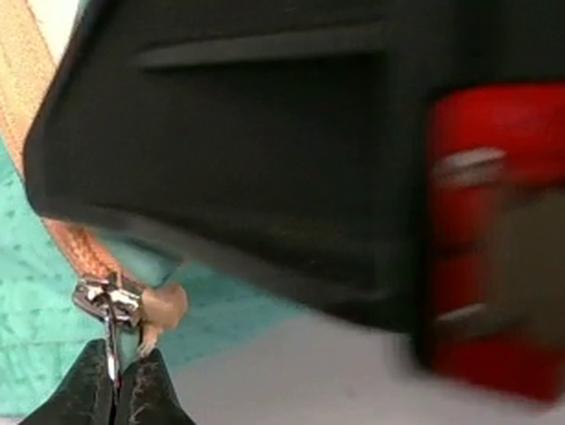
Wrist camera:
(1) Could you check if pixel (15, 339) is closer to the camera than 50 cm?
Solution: yes
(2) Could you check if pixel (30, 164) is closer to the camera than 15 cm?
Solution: yes
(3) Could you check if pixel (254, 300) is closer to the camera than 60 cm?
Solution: yes
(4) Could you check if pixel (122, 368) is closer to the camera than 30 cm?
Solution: yes
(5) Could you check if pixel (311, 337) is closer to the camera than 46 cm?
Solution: yes
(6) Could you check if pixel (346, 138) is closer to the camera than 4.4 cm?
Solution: no
